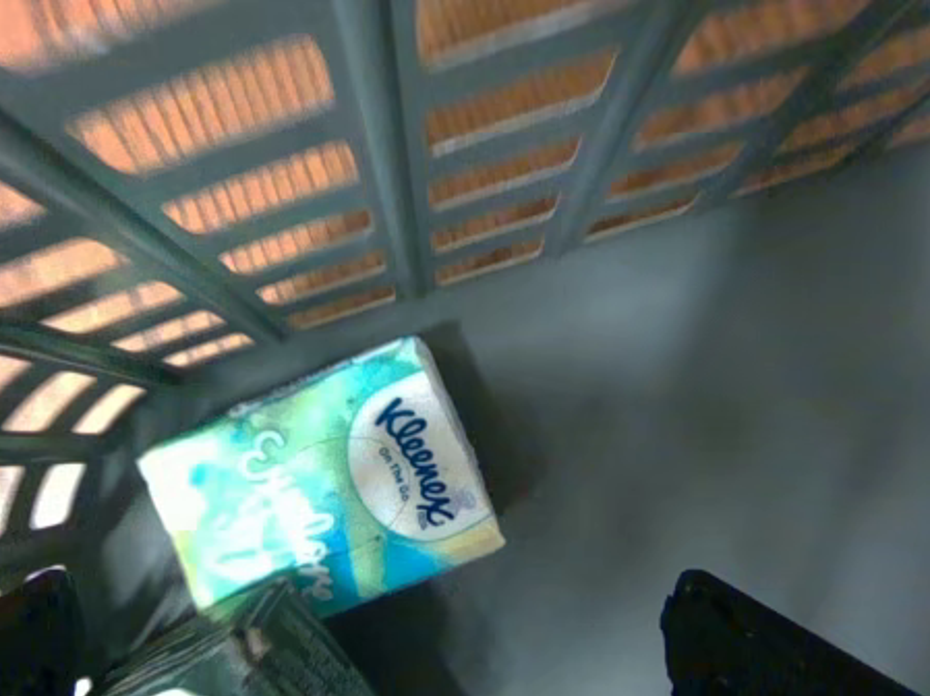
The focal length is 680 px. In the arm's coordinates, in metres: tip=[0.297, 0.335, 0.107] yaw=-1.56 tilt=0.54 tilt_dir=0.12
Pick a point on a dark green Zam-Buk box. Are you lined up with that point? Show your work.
Dark green Zam-Buk box: at (245, 680)
Spot straight below the gripper: (379, 544)
Offset right in the picture: about -0.025 m
Offset up in the picture: about -0.024 m
Picture right, in the arm's axes = (cos(yaw), sin(yaw)) = (cos(-1.56), sin(-1.56)) = (0.011, -1.000)
Picture up, in the arm's axes = (-sin(yaw), cos(yaw)) = (1.000, 0.011)
Move = offset right * picture right + offset up * picture up = -0.025 * (0.011, -1.000) + (-0.024) * (1.000, 0.011) = (-0.024, 0.025) m
Goal = tip + move = (0.297, 0.335) + (-0.024, 0.025) = (0.273, 0.360) m
Distance to move = sqrt((-0.024)^2 + 0.025^2) = 0.035 m
Lined up (within 0.02 m)? 0.035 >= 0.02, so no
